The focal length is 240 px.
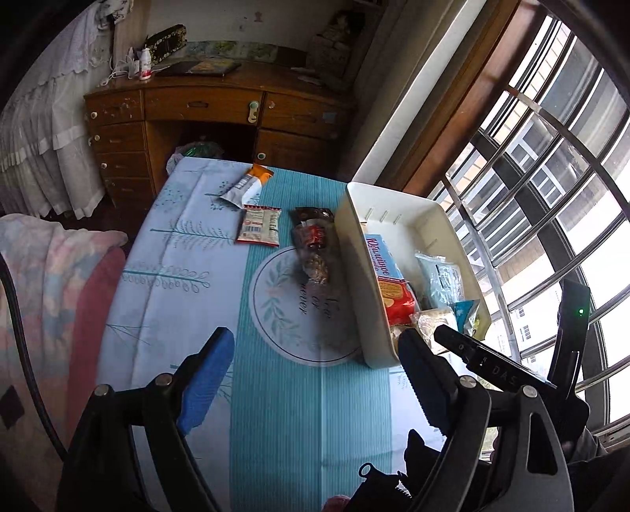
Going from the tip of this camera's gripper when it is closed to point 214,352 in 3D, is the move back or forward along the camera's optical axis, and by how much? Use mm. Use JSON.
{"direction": "back", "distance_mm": 37}

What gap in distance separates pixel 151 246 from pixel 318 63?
1140 millimetres

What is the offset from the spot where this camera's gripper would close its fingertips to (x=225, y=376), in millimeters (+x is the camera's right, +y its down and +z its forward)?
(-114, 107, 149)

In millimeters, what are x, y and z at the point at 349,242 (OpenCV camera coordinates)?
(60, -40, 400)

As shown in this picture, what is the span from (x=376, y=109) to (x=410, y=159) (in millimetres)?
199

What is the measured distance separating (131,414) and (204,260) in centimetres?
32.4

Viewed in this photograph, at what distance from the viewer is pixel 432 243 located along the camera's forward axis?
507mm

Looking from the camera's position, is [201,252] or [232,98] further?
[232,98]

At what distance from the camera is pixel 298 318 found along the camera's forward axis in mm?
354

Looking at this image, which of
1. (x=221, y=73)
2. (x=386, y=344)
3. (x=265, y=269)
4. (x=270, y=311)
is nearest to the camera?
(x=386, y=344)

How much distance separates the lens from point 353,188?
0.426 m

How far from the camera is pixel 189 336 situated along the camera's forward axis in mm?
291

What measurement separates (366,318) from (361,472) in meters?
0.238

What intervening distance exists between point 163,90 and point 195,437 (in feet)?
3.381

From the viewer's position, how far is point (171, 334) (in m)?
0.283

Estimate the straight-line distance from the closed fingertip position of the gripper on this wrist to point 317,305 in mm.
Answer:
245

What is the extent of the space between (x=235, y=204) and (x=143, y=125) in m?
0.789

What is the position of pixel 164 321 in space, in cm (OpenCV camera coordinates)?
(-20.8, 7.6, 28.9)

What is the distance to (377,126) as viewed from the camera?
24.69 inches

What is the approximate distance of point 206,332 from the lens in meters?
0.301

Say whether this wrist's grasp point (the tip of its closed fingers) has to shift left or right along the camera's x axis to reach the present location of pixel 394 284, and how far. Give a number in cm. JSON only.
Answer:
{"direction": "right", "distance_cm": 11.6}

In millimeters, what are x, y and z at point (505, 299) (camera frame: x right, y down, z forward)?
(454, 77, 438)

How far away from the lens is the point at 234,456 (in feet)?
0.736

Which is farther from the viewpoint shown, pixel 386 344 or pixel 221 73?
pixel 221 73

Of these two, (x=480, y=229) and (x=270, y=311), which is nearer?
(x=270, y=311)

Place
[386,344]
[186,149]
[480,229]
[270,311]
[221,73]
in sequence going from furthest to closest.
[186,149], [221,73], [480,229], [270,311], [386,344]

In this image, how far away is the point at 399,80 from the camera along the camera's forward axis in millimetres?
500
